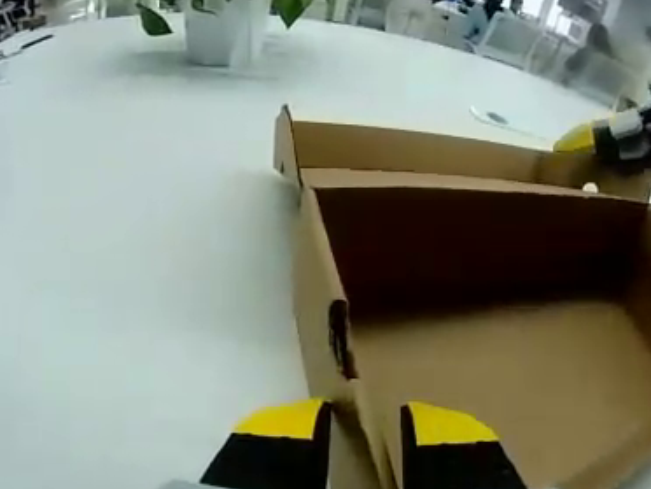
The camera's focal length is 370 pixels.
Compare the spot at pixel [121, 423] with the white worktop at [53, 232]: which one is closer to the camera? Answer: The spot at pixel [121, 423]
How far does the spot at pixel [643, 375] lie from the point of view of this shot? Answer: 17.9 cm
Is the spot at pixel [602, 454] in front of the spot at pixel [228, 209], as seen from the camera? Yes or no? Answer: Yes
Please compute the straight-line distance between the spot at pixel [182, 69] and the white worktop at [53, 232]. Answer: 38.7 cm
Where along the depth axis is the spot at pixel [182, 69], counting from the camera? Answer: 51.5 cm
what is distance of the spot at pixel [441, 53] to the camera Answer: 86.3 cm
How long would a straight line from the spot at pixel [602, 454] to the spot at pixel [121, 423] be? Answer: 26.2 cm
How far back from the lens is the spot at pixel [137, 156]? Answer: 32.4 cm
